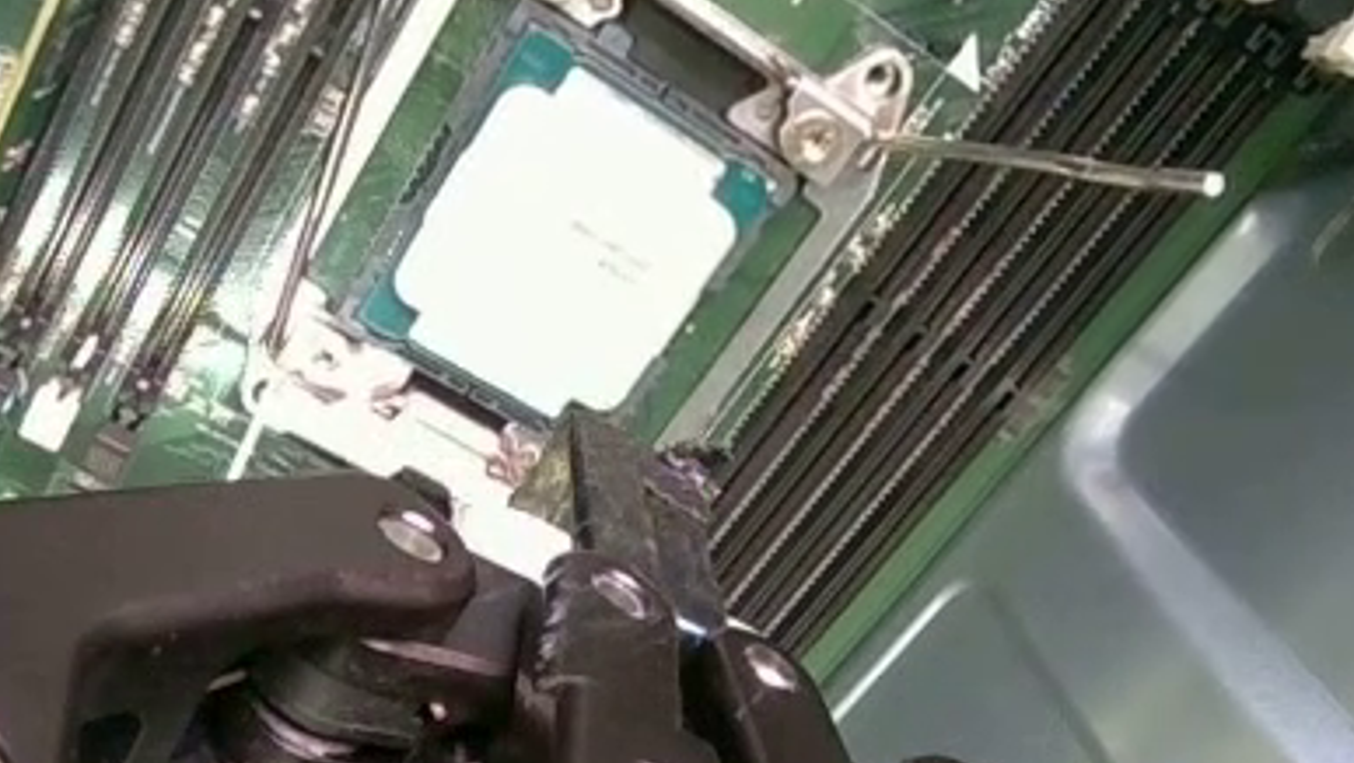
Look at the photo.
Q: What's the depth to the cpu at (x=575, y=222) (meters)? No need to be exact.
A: Its depth is about 0.21 meters.
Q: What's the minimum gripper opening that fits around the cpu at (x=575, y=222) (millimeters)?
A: Roughly 44 millimeters.
